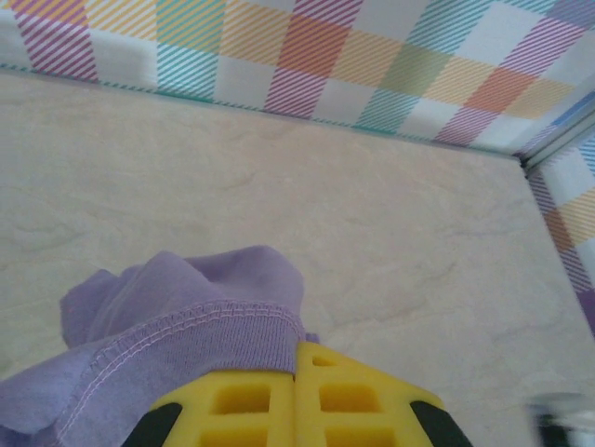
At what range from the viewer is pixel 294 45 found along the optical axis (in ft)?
1.74

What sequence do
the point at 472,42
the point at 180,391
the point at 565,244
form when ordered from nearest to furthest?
the point at 180,391 < the point at 472,42 < the point at 565,244

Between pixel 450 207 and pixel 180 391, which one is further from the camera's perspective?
pixel 450 207

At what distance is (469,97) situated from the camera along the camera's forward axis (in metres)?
0.64

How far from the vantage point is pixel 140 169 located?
499mm

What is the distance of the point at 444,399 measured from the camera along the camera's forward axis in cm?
47.2

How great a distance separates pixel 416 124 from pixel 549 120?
0.890 ft

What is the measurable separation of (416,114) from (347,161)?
173 millimetres

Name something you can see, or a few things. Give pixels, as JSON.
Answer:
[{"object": "t-shirt", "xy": [186, 317]}]

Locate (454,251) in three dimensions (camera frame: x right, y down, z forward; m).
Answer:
(0.265, 0.044, 0.594)

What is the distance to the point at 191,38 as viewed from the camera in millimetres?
510

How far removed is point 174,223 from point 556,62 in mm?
649

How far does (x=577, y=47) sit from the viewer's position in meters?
0.56

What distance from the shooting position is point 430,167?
67.4 cm

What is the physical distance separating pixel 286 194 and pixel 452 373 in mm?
340

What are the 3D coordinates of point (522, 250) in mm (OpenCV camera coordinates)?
(408, 45, 642)

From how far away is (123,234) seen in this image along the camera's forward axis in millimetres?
450

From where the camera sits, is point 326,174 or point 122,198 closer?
point 122,198
